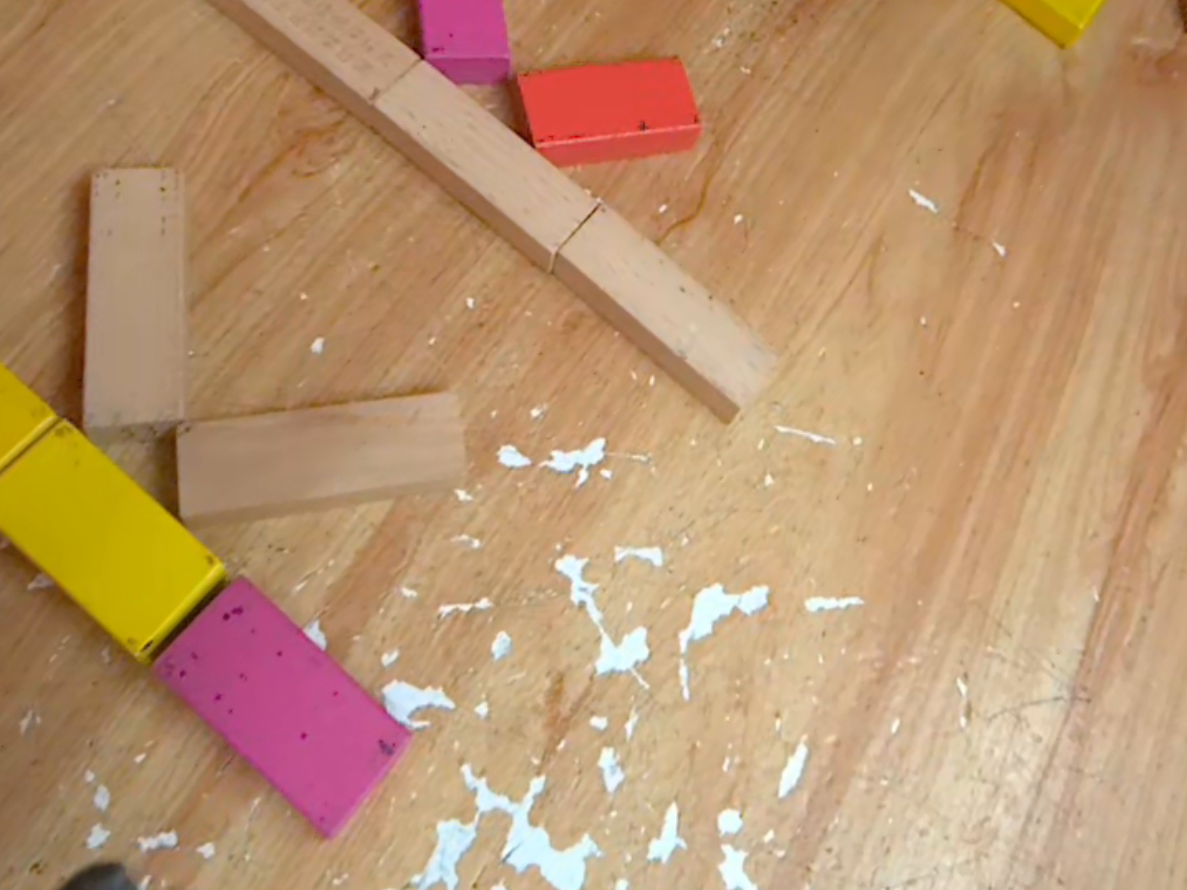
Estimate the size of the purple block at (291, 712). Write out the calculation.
True size ≈ 6.0 cm
Opposite edges: (195, 618), (372, 790)
Apparent size = √((372 - 195)² + (790 - 618)²) = 247 px
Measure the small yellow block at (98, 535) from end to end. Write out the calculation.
True size ≈ 5.9 cm
Opposite edges: (17, 459), (188, 619)
Apparent size = √((188 - 17)² + (619 - 459)²) = 234 px
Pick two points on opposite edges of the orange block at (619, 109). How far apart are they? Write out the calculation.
True size ≈ 5.9 cm
Opposite edges: (528, 122), (694, 100)
Apparent size = √((694 - 528)² + (122 - 100)²) = 167 px
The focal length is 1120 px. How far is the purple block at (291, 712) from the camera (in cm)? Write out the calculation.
Depth = focal length · true size / apparent size = 1120 · 6.0 / 247 = 27.2 cm
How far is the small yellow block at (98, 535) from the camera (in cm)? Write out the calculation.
Depth = focal length · true size / apparent size = 1120 · 5.9 / 234 = 28.2 cm
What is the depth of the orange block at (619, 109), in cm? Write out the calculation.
Depth = focal length · true size / apparent size = 1120 · 5.9 / 167 = 39.6 cm
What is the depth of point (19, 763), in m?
0.272
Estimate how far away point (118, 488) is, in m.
0.291
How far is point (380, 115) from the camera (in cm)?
36.3
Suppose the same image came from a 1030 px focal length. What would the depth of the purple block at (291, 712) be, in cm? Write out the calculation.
Depth = focal length · true size / apparent size = 1030 · 6.0 / 247 = 25.0 cm
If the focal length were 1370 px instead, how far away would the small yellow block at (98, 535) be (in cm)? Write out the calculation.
Depth = focal length · true size / apparent size = 1370 · 5.9 / 234 = 34.5 cm
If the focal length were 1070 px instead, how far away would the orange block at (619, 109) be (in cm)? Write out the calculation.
Depth = focal length · true size / apparent size = 1070 · 5.9 / 167 = 37.8 cm
